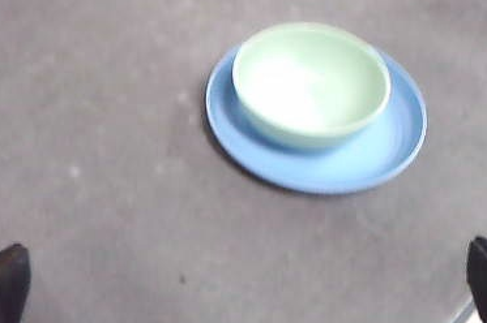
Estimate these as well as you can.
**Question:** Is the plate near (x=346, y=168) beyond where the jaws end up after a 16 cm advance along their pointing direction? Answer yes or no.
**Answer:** yes

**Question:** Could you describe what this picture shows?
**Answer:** A pale green bowl sits on a blue plate on a grey surface, with dark gripper tips at the lower left and right edges.

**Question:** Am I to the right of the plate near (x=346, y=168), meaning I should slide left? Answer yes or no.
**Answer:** no

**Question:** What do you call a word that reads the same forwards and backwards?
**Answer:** It is called a palindrome.

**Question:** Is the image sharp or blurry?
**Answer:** Somewhat blurry.

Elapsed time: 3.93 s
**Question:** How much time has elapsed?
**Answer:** The elapsed time is 3.93 seconds.

